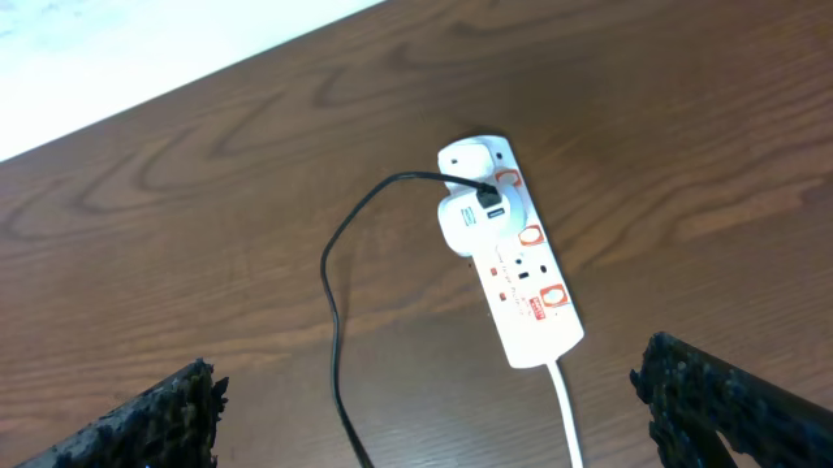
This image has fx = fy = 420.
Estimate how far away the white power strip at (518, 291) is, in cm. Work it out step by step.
Actual size ≈ 26.0 cm
Opposite edges: (457, 142), (573, 423)
Apparent size = √((573 - 457)² + (423 - 142)²) = 304 px
Depth = focal length · actual size / apparent size = 420 · 26.0 / 304 = 35.9 cm
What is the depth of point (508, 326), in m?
0.35
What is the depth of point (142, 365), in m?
0.44
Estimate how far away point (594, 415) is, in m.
0.34
